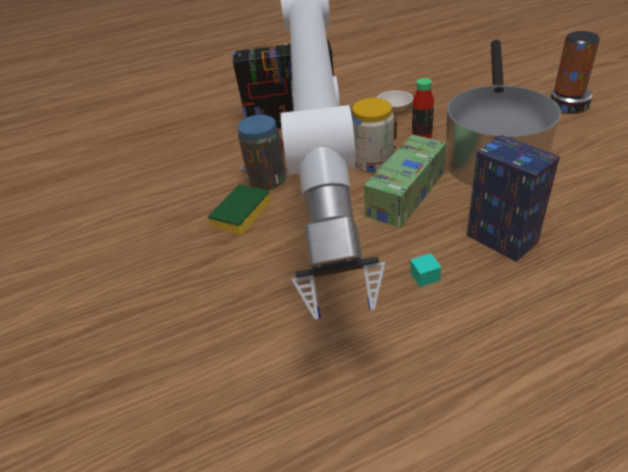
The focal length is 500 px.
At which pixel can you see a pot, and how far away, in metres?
[496,119], 1.024 metres

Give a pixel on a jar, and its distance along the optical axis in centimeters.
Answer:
[262,152], 93.2 centimeters

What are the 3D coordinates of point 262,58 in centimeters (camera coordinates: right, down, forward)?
(-10.9, -37.4, 106.4)

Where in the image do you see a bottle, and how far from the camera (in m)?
(423, 110), 1.023 m

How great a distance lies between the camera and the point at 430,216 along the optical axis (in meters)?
0.878

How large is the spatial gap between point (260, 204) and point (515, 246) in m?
0.449

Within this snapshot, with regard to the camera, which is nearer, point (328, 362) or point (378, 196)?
point (328, 362)

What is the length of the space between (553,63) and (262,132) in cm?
86.3

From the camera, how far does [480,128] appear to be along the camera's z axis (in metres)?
1.040

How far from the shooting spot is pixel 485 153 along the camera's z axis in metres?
0.717

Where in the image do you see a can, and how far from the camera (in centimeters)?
[576, 63], 102.9 centimeters

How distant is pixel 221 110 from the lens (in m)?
1.284

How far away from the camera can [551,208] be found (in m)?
0.860

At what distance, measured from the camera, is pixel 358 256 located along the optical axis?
558 mm

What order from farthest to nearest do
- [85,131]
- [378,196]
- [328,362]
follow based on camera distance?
[85,131]
[378,196]
[328,362]

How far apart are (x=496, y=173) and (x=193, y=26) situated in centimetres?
145.5

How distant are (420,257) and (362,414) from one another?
262 mm

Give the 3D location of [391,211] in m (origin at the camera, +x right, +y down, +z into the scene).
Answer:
(0.133, -0.042, 0.851)

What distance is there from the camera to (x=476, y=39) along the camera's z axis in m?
1.470

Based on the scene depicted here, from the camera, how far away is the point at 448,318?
705 mm

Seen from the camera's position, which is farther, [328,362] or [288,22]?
[288,22]
